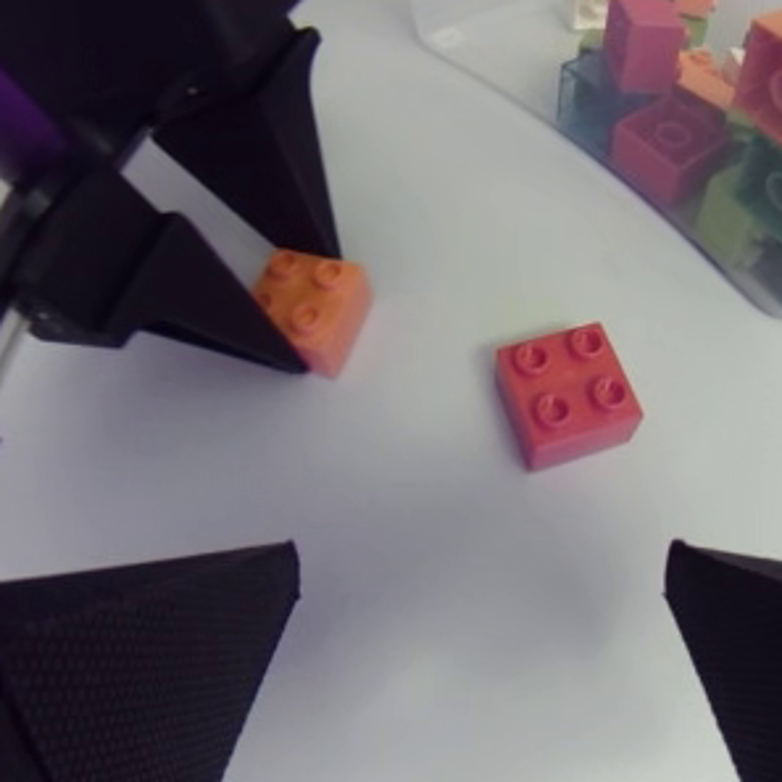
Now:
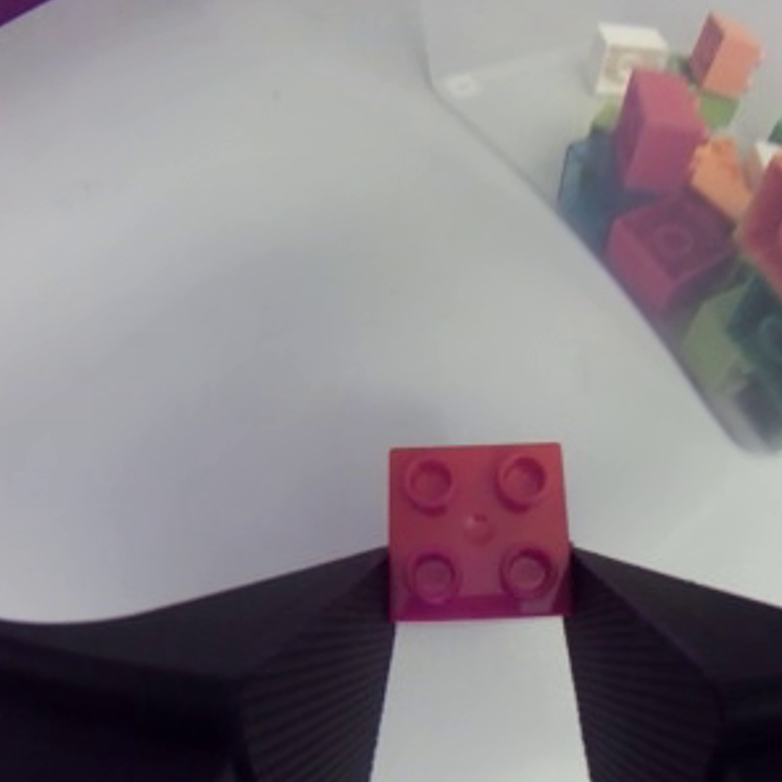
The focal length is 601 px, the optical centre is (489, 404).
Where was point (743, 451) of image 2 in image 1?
[770, 317]
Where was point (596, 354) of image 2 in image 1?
[617, 246]
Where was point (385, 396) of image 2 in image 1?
[424, 305]
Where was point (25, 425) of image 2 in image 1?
[62, 394]
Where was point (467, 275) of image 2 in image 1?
[484, 193]
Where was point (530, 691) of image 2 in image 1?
[610, 562]
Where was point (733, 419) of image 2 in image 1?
[754, 290]
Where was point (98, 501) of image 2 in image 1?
[147, 449]
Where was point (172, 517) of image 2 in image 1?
[226, 449]
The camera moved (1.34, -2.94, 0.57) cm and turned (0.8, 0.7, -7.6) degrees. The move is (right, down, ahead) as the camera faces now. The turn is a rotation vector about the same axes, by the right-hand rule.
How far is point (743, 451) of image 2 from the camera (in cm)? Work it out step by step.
In image 1: (770, 317)
Lens distortion: too large to triangulate
Depth by eye ~ 18.7 cm
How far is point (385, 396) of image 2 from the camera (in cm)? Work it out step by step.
In image 1: (424, 305)
Lens distortion: small
With the camera's turn undone = (424, 305) rotated by (-0.8, -0.7, 7.6) degrees = (430, 305)
Shift in y = 305 - 396 = -91 px
Pixels from centre = 305 - 404 = -99 px
Depth = (focal length * move down - pixels from centre * move ahead) / shift = (601 * (-2.94) - (-99) * 0.57) / (-91) = (-1766.94 - (-56.43)) / (-91) = -1710.51 / (-91) = 18.8 cm
